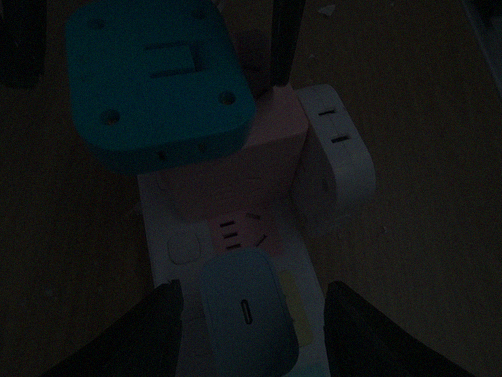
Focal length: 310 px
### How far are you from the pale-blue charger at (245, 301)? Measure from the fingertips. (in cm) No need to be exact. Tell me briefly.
Estimated at 1 cm.

